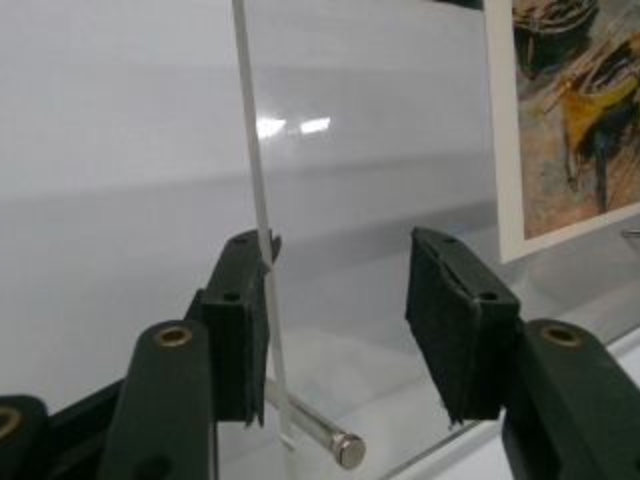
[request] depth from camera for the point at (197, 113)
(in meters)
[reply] 0.244 meters
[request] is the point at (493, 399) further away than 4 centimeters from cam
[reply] yes
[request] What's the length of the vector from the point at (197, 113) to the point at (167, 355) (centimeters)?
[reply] 20.7 centimeters
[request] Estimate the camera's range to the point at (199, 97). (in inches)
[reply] 10.0 inches
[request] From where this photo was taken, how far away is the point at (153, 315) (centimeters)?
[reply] 15.8 centimeters
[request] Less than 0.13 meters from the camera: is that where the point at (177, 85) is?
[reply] no
